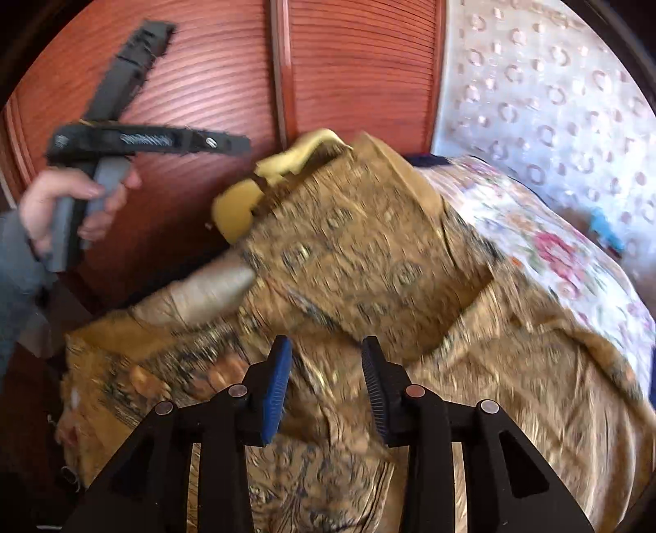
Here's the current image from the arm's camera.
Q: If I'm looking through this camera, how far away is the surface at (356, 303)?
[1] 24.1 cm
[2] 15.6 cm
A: [2] 15.6 cm
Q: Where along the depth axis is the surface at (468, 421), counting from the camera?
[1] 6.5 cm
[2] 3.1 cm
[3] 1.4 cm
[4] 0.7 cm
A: [1] 6.5 cm
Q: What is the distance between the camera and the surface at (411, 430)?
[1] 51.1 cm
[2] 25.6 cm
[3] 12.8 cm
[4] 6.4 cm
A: [4] 6.4 cm
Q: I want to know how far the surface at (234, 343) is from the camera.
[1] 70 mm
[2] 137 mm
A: [2] 137 mm
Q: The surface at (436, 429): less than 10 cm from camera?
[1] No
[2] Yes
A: [2] Yes
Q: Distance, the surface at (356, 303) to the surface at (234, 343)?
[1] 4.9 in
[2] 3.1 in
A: [2] 3.1 in
